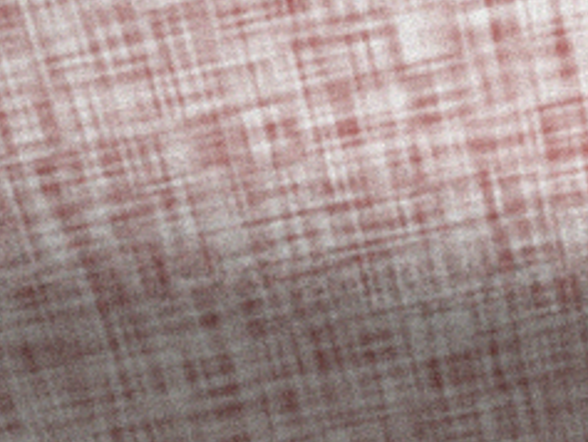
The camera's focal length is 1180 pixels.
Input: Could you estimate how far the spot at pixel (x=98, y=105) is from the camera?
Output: 16.5 cm
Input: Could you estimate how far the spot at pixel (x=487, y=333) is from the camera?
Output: 17.0 cm
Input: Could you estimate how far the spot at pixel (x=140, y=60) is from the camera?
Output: 16.3 cm
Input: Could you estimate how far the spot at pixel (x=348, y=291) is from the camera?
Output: 17.0 cm
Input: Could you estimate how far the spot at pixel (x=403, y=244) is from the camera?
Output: 16.7 cm
